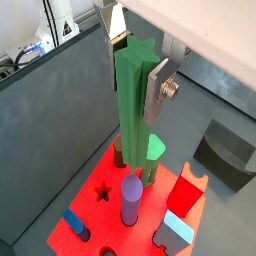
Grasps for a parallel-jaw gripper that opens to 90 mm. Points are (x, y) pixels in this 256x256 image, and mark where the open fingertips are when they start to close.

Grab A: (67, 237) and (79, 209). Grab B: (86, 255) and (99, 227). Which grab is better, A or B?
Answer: A

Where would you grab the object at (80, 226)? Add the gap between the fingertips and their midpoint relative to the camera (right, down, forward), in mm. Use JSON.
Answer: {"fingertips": [[70, 241], [84, 215]], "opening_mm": 38, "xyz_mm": [-85, 134, 281]}

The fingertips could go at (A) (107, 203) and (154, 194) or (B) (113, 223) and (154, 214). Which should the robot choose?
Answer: A

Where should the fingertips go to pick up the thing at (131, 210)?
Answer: [[115, 197], [147, 198]]

